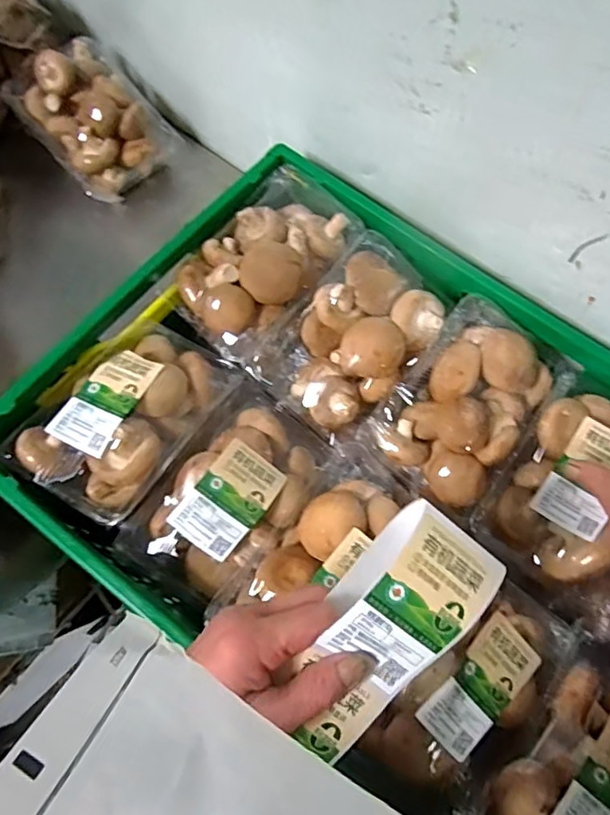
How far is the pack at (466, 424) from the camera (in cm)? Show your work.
Edges: (524, 330), (404, 487)
Physical size ~ 17.2 cm
Apparent size = sqrt((524 - 404)**2 + (487 - 330)**2) = 198 px
Focal length ~ 560 px
Depth = focal length * physical size / apparent size = 560 * 17.2 / 198 = 48.6 cm
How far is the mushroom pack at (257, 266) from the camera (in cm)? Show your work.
Edges: (331, 193), (196, 329)
Physical size ~ 17.9 cm
Apparent size = sqrt((331 - 196)**2 + (329 - 193)**2) = 192 px
Depth = focal length * physical size / apparent size = 560 * 17.9 / 192 = 52.2 cm
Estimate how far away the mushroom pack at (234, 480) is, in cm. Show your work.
Edges: (294, 414), (155, 588)
Physical size ~ 18.3 cm
Apparent size = sqrt((294 - 155)**2 + (588 - 414)**2) = 223 px
Depth = focal length * physical size / apparent size = 560 * 18.3 / 223 = 46.0 cm
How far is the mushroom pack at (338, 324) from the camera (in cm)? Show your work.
Edges: (414, 268), (293, 411)
Physical size ~ 16.7 cm
Apparent size = sqrt((414 - 293)**2 + (411 - 268)**2) = 187 px
Depth = focal length * physical size / apparent size = 560 * 16.7 / 187 = 50.0 cm
